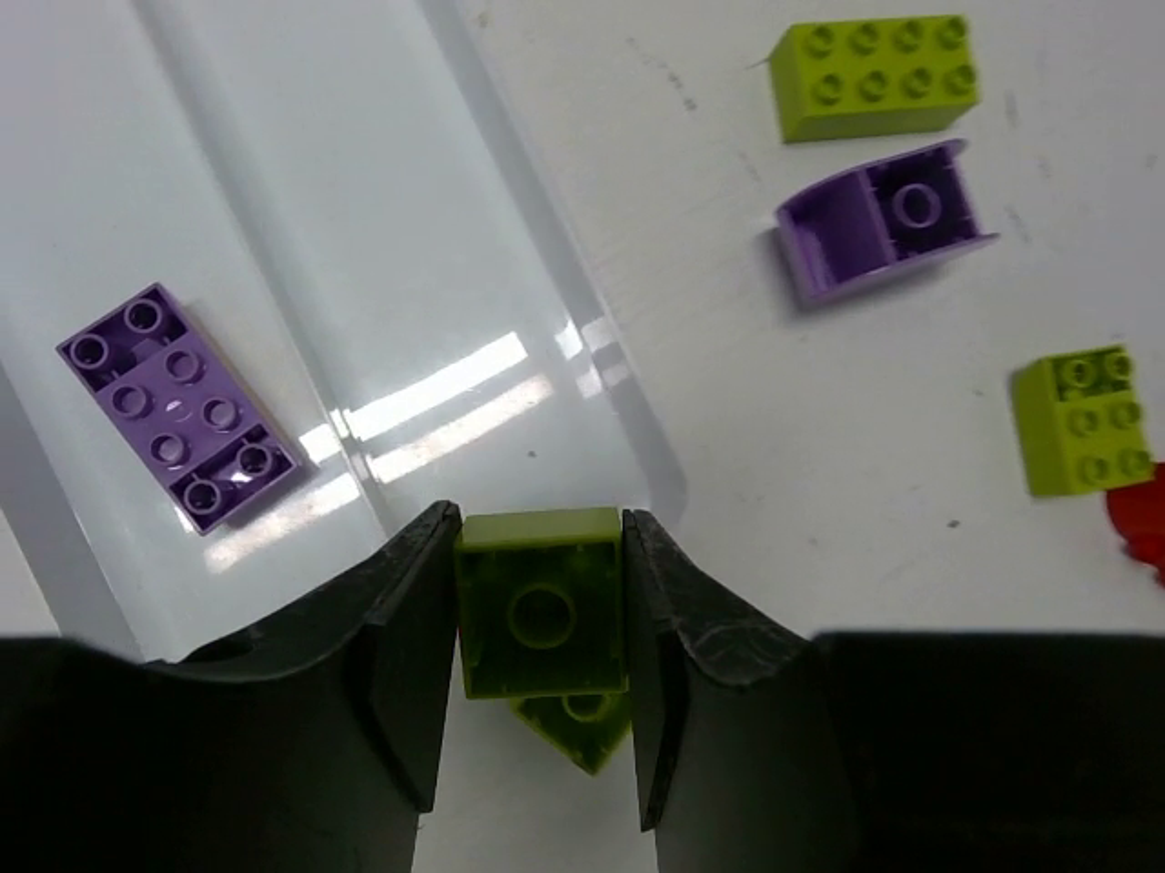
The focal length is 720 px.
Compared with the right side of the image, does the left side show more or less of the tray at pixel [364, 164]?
More
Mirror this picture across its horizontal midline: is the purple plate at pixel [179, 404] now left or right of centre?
Left
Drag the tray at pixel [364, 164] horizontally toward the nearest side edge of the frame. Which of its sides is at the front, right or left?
Left
